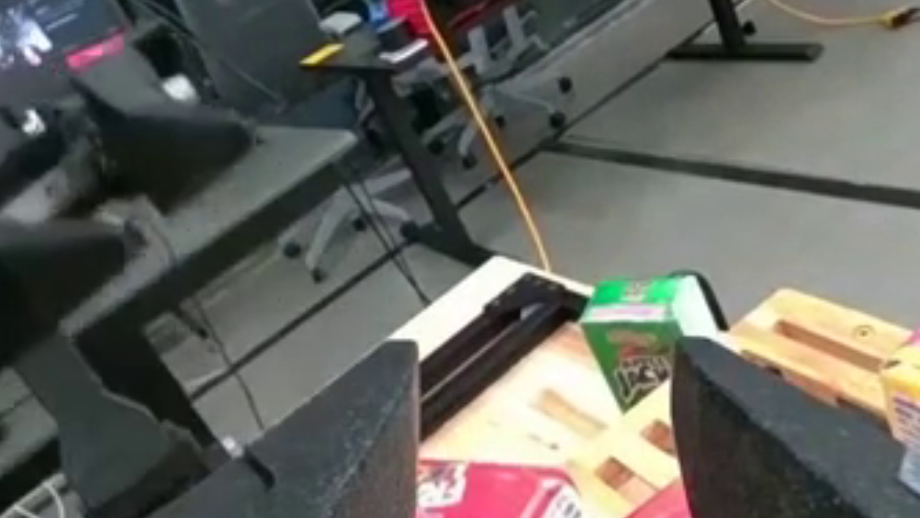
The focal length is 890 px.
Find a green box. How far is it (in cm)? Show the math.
Location: (648, 312)
Edge pixels: (594, 356), (705, 301)
Apparent size = sqrt((705 - 594)^2 + (356 - 301)^2) = 124 px
Actual size ≈ 8.1 cm
Distance from the camera = focal length * actual size / apparent size = 890 * 8.1 / 124 = 58.1 cm
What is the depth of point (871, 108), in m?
2.701
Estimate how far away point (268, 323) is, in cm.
314.2
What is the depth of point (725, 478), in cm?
8.8
